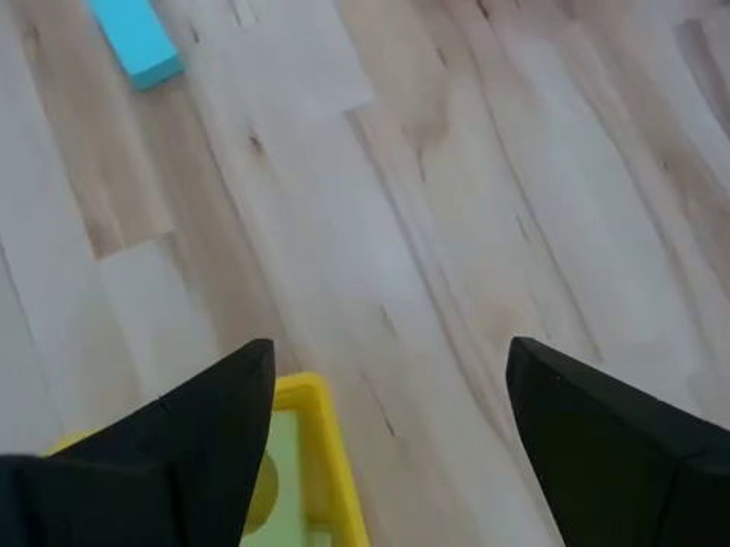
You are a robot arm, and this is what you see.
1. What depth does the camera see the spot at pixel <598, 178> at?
28.2 cm
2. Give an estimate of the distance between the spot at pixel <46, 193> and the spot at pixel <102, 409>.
12.0 cm
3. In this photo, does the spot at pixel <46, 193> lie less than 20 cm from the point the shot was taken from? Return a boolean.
false
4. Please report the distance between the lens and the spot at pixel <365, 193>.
27.2 cm
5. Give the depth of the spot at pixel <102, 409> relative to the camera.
24.5 cm
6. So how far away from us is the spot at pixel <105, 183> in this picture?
26.4 cm
